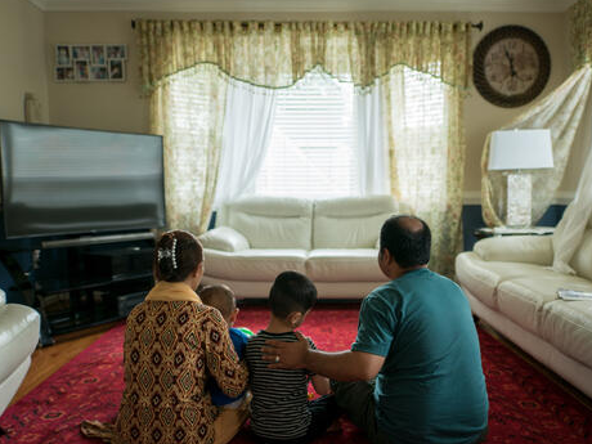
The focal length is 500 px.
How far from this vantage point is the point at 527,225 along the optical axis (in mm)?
4097

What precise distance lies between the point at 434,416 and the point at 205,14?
416 centimetres

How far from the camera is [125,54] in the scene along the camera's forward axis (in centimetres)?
464

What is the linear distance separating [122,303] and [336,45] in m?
2.92

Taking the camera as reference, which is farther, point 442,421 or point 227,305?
point 227,305

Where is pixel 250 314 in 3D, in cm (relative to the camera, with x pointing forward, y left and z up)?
(380, 35, -72)

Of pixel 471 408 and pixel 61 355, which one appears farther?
pixel 61 355

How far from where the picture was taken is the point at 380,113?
469 cm

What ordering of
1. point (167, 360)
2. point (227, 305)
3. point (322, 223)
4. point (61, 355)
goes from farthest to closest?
point (322, 223), point (61, 355), point (227, 305), point (167, 360)

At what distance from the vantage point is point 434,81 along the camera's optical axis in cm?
460

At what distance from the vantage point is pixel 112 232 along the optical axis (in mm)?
4177

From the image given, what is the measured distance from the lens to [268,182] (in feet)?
16.1

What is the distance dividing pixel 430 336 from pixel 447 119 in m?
3.49

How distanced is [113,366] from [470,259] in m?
2.41

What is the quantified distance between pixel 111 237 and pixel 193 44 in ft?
6.39

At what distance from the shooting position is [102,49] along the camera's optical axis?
15.3 feet

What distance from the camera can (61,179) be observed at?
141 inches

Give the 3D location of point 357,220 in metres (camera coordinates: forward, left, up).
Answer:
(4.48, -0.55, 0.01)

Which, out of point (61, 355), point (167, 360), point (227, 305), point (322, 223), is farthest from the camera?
point (322, 223)

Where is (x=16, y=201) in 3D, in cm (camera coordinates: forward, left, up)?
(331, 186, 13)

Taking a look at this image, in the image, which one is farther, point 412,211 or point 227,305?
point 412,211

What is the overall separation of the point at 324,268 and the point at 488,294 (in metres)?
1.30

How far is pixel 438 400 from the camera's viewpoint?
5.04 ft
